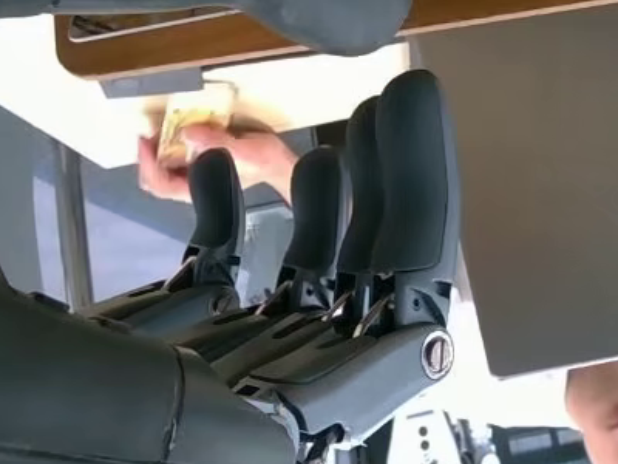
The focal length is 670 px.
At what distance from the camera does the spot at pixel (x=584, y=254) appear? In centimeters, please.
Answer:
Close to 32.8 centimeters.
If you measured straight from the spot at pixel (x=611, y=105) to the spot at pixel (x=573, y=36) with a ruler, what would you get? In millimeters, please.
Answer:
About 53 millimeters.
